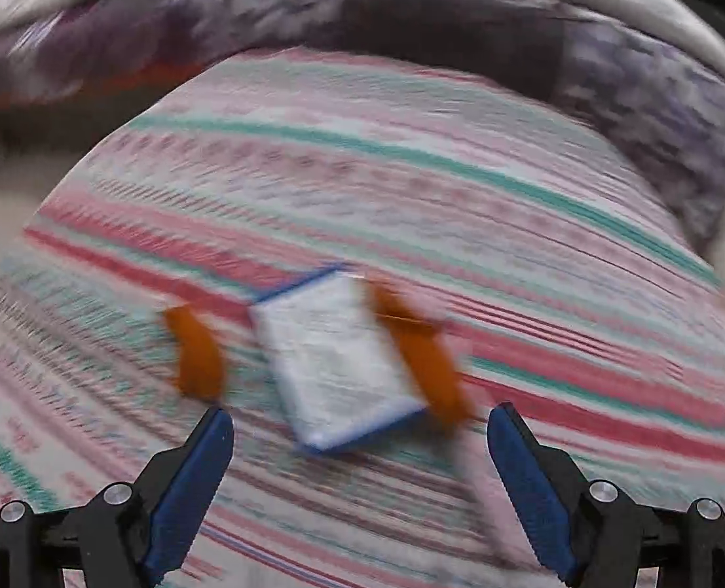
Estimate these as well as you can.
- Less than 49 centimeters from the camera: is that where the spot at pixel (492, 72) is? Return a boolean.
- true
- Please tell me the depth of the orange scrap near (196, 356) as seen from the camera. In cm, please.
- The range from the camera to the orange scrap near (196, 356) is 19.4 centimeters.
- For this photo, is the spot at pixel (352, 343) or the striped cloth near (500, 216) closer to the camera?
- When the spot at pixel (352, 343) and the striped cloth near (500, 216) are compared by distance to the camera, the closer is the spot at pixel (352, 343).
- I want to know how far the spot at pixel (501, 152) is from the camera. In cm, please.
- The z-distance from the camera to the spot at pixel (501, 152) is 29.5 centimeters.
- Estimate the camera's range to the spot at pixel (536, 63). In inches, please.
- From the lens, the spot at pixel (536, 63) is about 13.7 inches away.
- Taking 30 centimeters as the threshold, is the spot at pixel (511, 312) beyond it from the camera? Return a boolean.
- false
